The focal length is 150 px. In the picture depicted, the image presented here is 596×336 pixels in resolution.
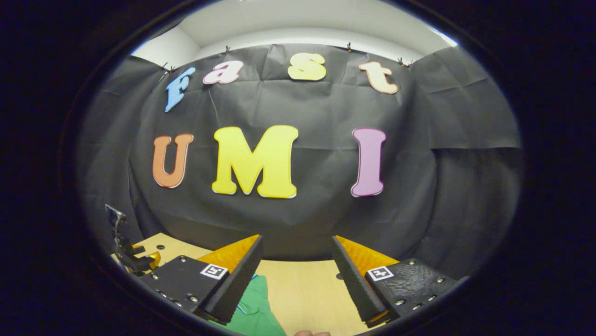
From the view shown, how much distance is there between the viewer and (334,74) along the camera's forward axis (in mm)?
598

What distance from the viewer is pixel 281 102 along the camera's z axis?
0.582m

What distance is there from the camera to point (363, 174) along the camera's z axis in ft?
1.815

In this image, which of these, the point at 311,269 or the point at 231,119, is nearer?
the point at 311,269

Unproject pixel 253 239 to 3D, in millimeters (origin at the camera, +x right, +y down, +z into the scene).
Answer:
(-48, 80, 137)

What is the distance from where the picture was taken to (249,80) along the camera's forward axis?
0.588 metres

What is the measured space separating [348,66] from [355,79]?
12.9cm

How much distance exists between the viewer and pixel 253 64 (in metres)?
0.597

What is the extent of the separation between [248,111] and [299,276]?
0.798 m

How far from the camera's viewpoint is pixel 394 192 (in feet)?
1.841

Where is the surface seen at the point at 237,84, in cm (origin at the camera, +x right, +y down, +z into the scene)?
(-30.9, -49.4, 58.1)

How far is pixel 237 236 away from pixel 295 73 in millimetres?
891

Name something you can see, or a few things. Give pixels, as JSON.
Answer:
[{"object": "table", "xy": [302, 289]}, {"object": "green shirt", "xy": [255, 308]}]

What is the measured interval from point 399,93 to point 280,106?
25.29 inches

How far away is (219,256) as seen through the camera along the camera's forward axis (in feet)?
0.292

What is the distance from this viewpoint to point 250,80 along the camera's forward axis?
589 mm

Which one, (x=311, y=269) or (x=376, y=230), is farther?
(x=376, y=230)
